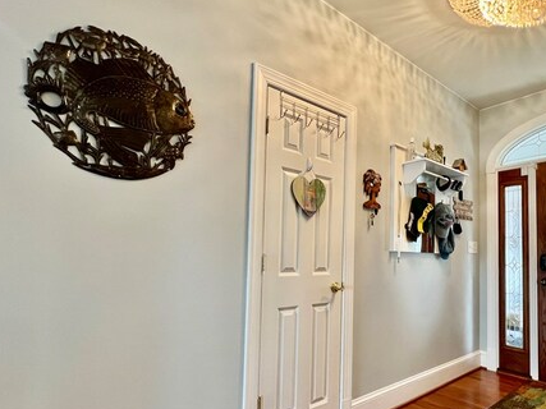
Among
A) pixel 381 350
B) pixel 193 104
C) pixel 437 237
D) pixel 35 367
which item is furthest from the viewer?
pixel 437 237

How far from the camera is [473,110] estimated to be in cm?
344

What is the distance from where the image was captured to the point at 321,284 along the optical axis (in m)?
1.99

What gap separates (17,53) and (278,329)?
5.25ft

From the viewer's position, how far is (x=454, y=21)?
227 centimetres

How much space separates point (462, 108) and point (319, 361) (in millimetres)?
2944

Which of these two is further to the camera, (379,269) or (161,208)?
(379,269)

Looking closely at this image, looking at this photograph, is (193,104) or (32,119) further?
(193,104)

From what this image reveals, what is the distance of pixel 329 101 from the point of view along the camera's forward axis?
7.02 ft

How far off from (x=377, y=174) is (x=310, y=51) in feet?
3.07

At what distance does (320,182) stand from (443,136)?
1.75 metres

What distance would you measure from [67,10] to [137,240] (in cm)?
91

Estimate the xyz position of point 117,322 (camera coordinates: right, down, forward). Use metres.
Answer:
(-0.62, 0.50, 1.38)

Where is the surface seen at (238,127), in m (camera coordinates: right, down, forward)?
(-0.16, -0.39, 1.78)

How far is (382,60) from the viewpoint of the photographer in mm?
2566

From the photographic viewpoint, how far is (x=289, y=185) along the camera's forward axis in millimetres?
1926

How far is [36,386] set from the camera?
123 centimetres

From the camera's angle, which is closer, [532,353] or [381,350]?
[381,350]

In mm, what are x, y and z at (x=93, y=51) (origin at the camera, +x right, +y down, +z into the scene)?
(-677, -580, 1461)

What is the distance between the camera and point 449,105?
10.2ft

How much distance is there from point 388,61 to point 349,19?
46 centimetres

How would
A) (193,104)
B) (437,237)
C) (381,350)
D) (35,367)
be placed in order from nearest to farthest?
1. (35,367)
2. (193,104)
3. (381,350)
4. (437,237)

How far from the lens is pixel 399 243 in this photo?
2.42 m
